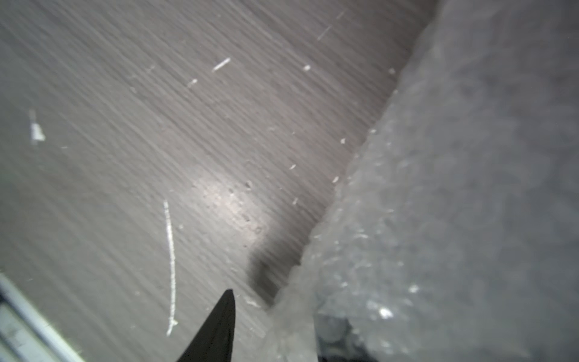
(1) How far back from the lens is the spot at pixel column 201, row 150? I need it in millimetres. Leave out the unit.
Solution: 101
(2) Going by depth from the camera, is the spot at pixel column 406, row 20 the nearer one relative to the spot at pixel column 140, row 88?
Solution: yes
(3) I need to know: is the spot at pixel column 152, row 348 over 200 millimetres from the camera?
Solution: no
